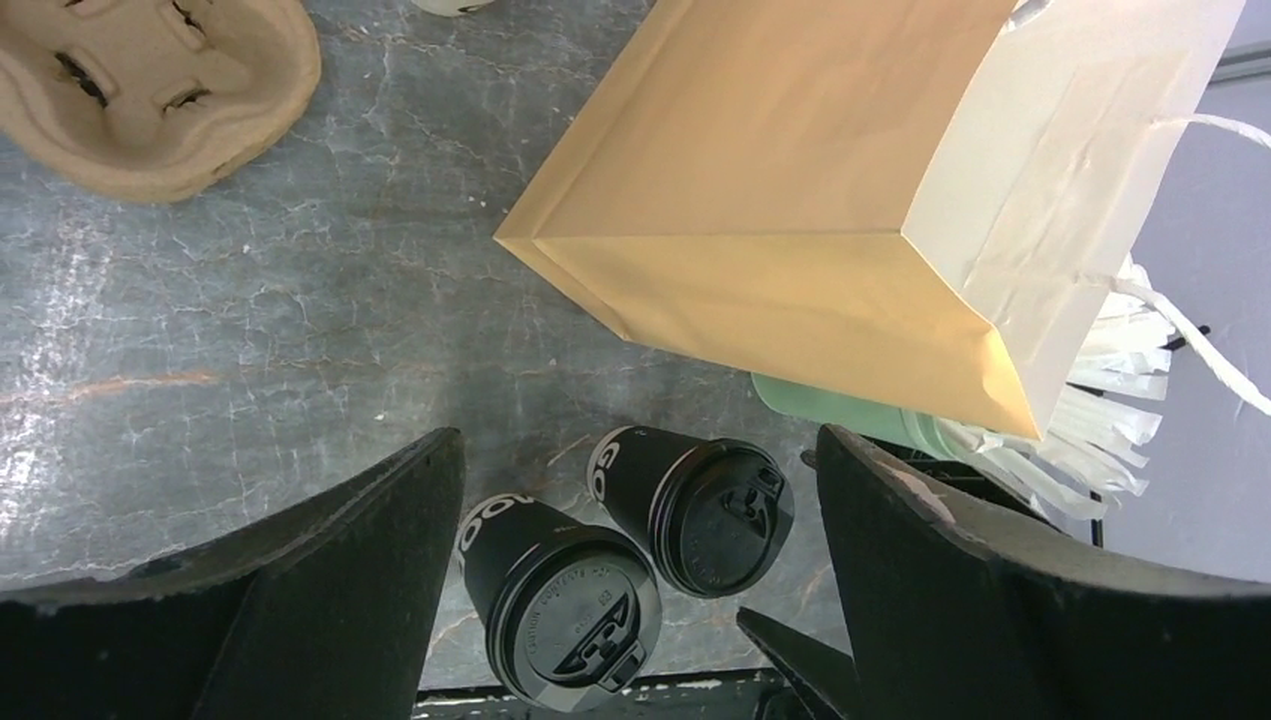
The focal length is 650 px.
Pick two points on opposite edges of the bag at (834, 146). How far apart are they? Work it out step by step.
Physical size ≈ 27.7 cm
Opposite edges: (597, 90), (1142, 221)
Size in pixels = √((1142 - 597)² + (221 - 90)²) = 561 px
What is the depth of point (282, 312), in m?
0.32
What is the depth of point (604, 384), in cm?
43.2
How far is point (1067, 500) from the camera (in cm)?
35.8
